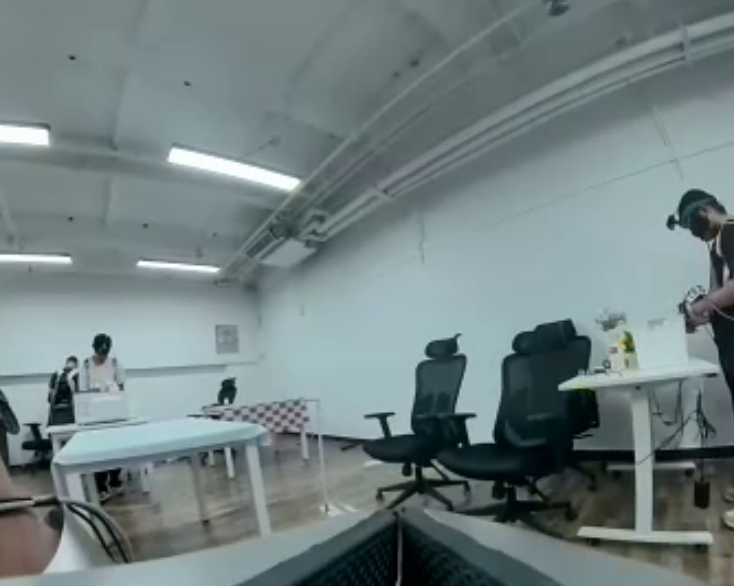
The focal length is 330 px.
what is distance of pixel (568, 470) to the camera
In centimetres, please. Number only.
190

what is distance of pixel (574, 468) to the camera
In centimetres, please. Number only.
182

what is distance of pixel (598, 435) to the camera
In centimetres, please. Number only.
195

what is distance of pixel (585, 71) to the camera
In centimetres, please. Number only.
183

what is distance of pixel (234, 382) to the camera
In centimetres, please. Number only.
445

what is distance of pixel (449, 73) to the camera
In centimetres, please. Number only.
283

